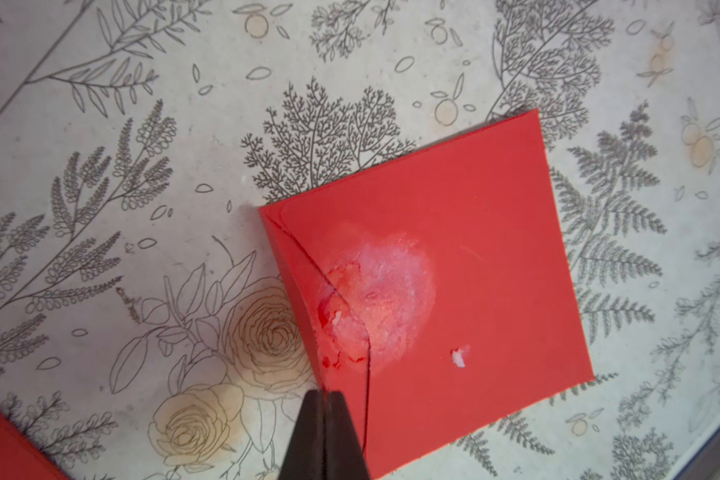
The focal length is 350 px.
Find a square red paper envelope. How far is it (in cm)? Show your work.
Position in the image: (468, 231)
Endpoints: (396, 159), (491, 423)
Size in the image = √((491 - 396)² + (423 - 159)²) = 281 px
True size ≈ 10.7 cm
Depth = focal length · true size / size in the image = 350 · 10.7 / 281 = 13.3 cm
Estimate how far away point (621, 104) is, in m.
0.14
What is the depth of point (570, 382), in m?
0.15
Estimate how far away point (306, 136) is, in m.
0.12
